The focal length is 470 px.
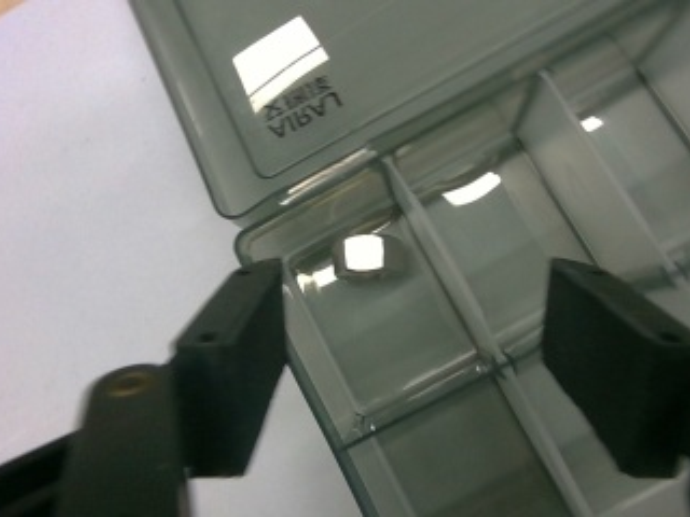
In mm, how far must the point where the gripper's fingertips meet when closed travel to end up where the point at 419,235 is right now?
51

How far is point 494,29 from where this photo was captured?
0.545 feet

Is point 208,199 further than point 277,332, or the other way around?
point 208,199

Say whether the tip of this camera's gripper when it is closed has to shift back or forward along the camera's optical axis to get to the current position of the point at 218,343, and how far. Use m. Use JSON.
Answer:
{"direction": "back", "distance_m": 0.042}

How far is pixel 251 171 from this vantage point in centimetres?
15.8

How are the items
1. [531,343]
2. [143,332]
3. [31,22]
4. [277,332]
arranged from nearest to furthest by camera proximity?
1. [277,332]
2. [531,343]
3. [143,332]
4. [31,22]

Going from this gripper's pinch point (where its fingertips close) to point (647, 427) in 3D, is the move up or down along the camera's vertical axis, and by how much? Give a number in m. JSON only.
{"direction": "down", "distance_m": 0.018}

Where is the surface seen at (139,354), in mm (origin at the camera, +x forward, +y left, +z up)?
(182, 77, -36)

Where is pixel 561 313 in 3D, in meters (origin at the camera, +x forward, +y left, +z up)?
(0.091, -0.044, -0.011)

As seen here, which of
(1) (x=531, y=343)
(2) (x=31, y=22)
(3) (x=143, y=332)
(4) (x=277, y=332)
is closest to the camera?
(4) (x=277, y=332)

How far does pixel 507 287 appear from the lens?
15.7 cm

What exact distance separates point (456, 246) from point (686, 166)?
8.3 centimetres

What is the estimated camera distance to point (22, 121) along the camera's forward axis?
20.6 centimetres

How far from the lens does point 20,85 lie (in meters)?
0.209

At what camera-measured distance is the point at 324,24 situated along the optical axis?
176 mm

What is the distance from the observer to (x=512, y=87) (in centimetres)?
12.7

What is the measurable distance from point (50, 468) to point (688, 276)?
17.5 centimetres

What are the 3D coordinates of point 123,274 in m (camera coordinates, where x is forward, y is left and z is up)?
(0.188, 0.085, -0.006)

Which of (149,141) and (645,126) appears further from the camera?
(149,141)

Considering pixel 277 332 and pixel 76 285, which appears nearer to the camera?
pixel 277 332

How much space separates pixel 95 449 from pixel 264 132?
12.7 cm

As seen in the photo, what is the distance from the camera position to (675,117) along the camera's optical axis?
152mm

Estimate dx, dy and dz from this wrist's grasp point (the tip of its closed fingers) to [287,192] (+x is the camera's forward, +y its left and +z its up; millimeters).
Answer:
(29, 34, 27)

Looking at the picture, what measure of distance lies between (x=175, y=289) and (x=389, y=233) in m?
0.084

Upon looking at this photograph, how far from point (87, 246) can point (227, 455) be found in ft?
0.491

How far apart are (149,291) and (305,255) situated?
0.207 feet

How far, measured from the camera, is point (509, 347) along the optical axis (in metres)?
0.154
